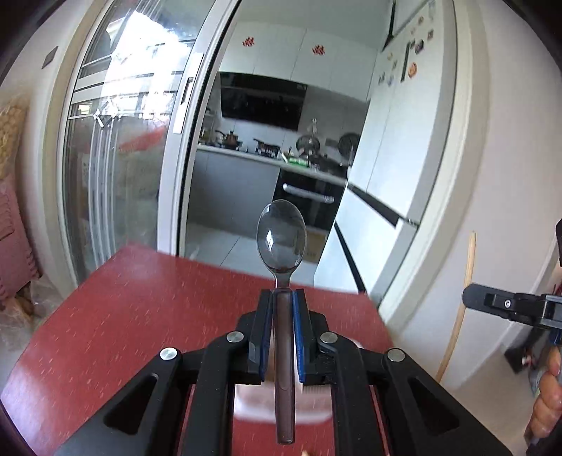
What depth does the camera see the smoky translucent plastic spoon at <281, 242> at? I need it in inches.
5.1
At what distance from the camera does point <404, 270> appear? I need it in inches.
20.3
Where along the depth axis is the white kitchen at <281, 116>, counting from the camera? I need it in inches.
81.0
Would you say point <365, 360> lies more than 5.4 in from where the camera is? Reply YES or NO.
NO
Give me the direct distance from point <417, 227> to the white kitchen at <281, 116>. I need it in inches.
79.1
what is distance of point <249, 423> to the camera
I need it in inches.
8.9
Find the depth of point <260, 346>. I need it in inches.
2.9
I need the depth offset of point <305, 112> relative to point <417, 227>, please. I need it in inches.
58.0
